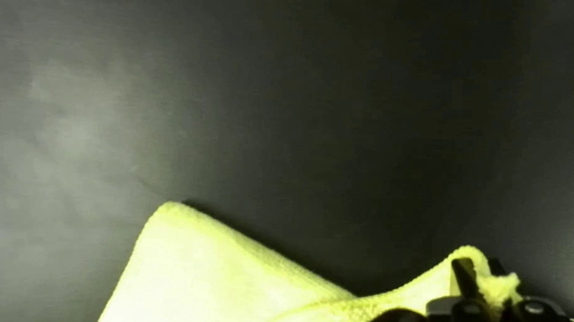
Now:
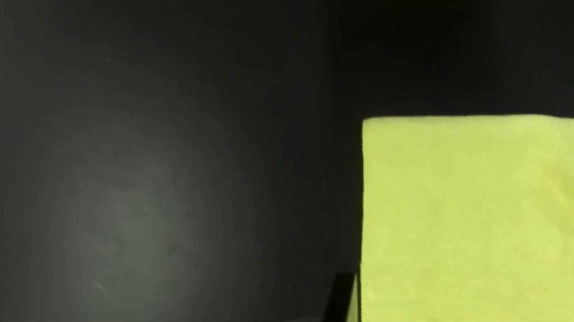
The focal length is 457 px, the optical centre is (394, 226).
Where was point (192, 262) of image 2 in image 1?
out of view
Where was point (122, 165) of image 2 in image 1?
out of view
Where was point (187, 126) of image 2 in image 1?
out of view
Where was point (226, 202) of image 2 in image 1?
out of view
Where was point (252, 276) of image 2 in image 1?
out of view
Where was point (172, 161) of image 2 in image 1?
out of view
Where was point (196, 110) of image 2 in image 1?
out of view
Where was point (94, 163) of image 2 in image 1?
out of view
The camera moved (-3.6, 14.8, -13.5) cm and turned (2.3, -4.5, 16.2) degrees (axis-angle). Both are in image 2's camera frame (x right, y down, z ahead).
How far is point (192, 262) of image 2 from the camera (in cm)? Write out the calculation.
Match in image 1: out of view, so can't triangulate
Depth by eye ≈ 36.8 cm
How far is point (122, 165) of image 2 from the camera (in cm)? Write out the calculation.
Match in image 1: out of view, so can't triangulate
Depth by eye ≈ 36.1 cm
